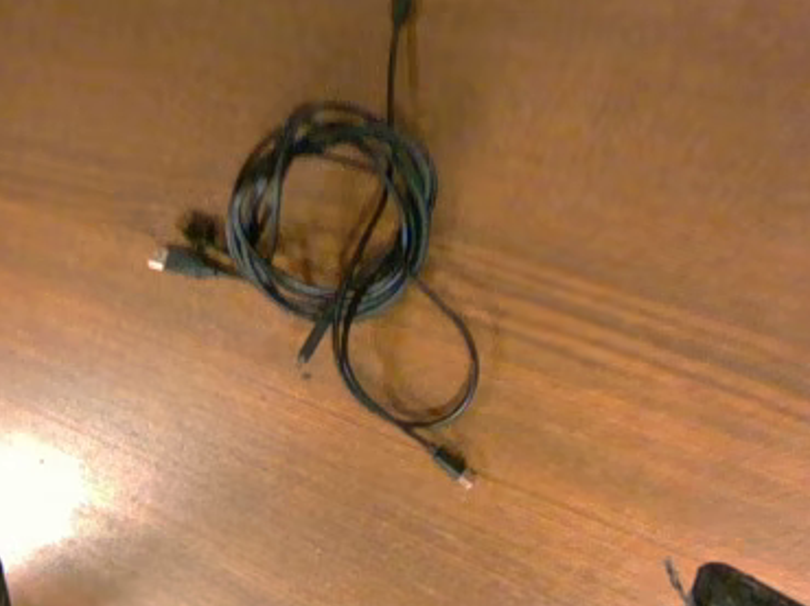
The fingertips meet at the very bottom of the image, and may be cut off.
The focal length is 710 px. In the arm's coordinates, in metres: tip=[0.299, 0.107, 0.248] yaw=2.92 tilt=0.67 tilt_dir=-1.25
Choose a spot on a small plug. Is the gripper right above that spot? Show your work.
Small plug: pixel (180, 261)
Going straight down, the gripper lands at: (563, 479)
Offset right in the image ~ -0.218 m
Offset up in the image ~ 0.121 m
Image right, in the arm's axes = (cos(yaw), sin(yaw)) = (cos(2.92), sin(2.92)) = (-0.976, 0.220)
Image up, in the arm's axes = (-sin(yaw), cos(yaw)) = (-0.220, -0.976)
Move = offset right * image right + offset up * image up = -0.218 * (-0.976, 0.220) + 0.121 * (-0.220, -0.976) = (0.186, -0.166) m
Target = tip + move = (0.299, 0.107) + (0.186, -0.166) = (0.485, -0.059) m
Length of the move = sqrt(0.186**2 + (-0.166)**2) = 0.249 m
Lined up (within 0.02 m)? 0.249 >= 0.02, so no
